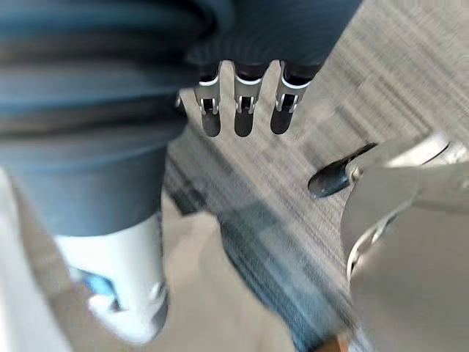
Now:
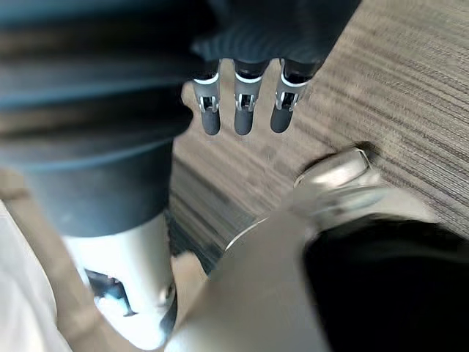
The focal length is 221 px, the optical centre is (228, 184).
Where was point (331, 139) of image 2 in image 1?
[366, 136]
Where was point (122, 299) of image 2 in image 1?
on the gripper
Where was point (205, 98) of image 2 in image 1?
on the gripper
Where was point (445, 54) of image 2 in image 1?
out of view
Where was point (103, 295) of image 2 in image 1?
on the gripper
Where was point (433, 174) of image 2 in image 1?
hidden
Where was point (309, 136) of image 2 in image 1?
[346, 126]
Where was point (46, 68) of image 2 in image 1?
on the gripper
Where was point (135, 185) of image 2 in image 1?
on the gripper
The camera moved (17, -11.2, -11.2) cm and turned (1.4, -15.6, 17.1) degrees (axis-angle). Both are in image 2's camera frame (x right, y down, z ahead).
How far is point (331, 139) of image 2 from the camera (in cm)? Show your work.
Match in image 1: (366, 136)
Lens distortion: small
Corrected for the turn = (366, 136) rotated by (-1.4, 15.6, -17.1) degrees = (440, 73)
Parallax in x = 440 - 331 = 109 px
Pixels from centre = 440 - 228 = 212 px
Depth = (focal length * move right - pixels from centre * move ahead) / parallax = (221 * 17 - 212 * (-11.2)) / 109 = (3757 - (-2374.4)) / 109 = 6131.4 / 109 = 56.3 cm
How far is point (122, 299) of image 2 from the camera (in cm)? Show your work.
Match in image 1: it moves with the camera, so can't triangulate
Depth ≈ 7.7 cm
